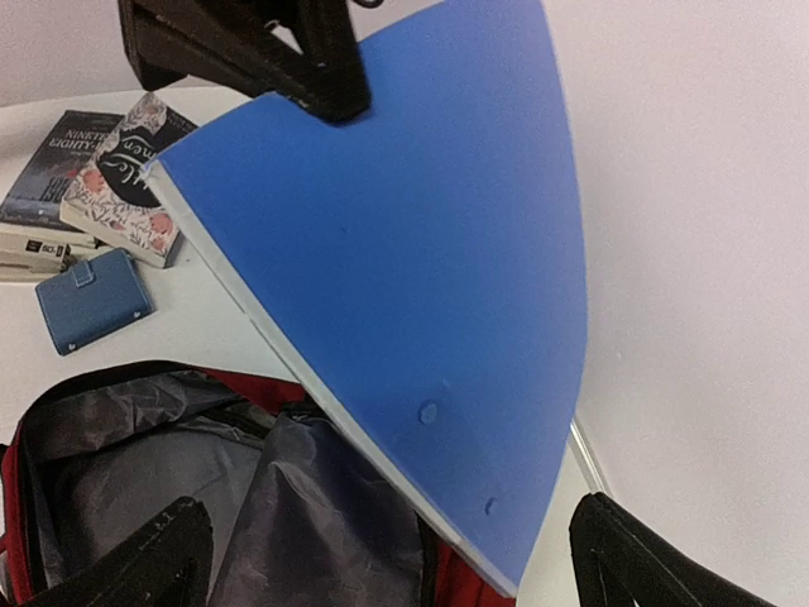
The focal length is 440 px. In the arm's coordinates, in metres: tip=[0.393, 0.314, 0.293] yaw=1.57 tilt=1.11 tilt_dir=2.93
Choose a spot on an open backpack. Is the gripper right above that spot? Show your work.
Open backpack: pixel (127, 443)
Where the gripper would land: (274, 548)
Gap right in the picture ≈ -0.129 m
Gap up in the picture ≈ 0.068 m
Picture right, in the arm's axes = (cos(yaw), sin(yaw)) = (cos(1.57), sin(1.57)) = (0.001, 1.000)
Picture up, in the arm's axes = (-sin(yaw), cos(yaw)) = (-1.000, 0.001)
Move = gap right · picture right + gap up · picture up = -0.129 · (0.001, 1.000) + 0.068 · (-1.000, 0.001) = (-0.068, -0.129) m
Target = tip + move = (0.393, 0.314) + (-0.068, -0.129) = (0.325, 0.185) m
Length of the move = √((-0.068)² + (-0.129)²) = 0.146 m
Lined up (within 0.02 m)? 0.146 ≥ 0.02, so no
